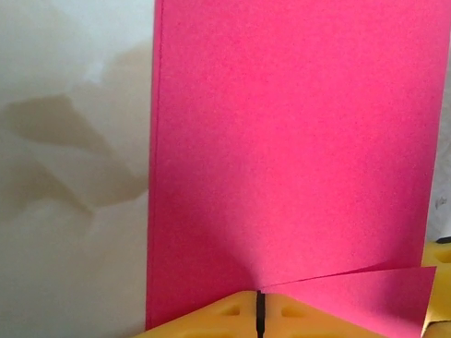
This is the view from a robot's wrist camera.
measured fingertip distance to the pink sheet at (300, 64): 2.4 in
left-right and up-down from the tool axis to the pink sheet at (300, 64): 0.3 in right and 2.3 in up
